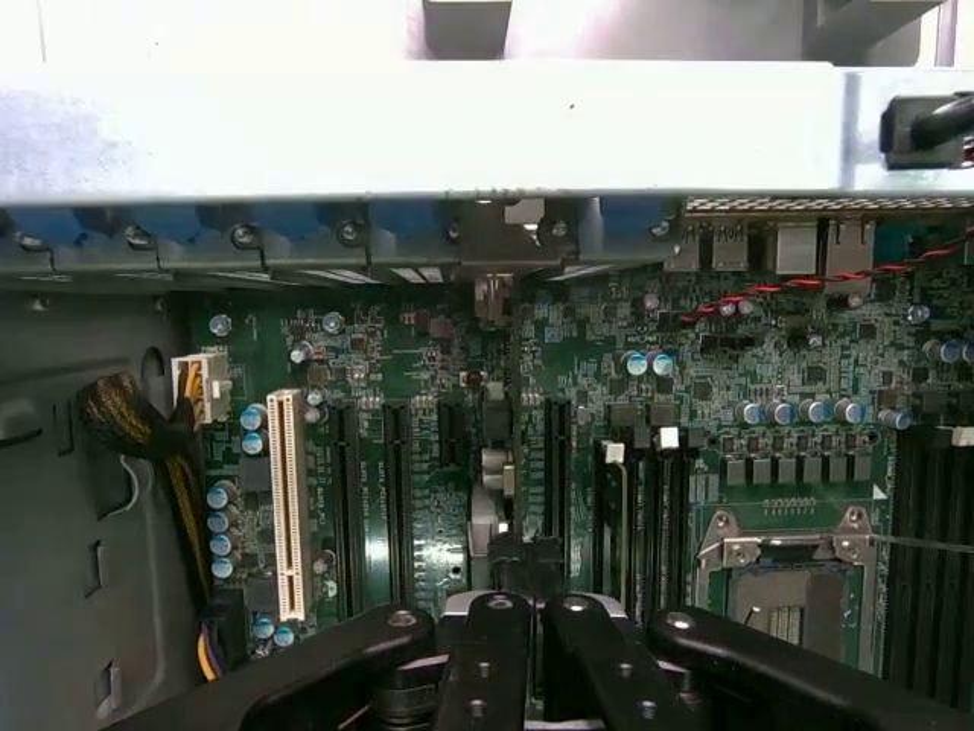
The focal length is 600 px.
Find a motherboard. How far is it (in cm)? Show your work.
Position in the image: (688, 419)
Opposite edges: (204, 446), (897, 446)
Span in the image = 897 − 204 = 693 px
Real span ≈ 27.5 cm
Distance = focal length × real span ÷ span in the image = 600 × 27.5 ÷ 693 = 23.8 cm
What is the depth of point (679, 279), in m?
0.227
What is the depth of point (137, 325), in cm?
19.7
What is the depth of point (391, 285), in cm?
22.4
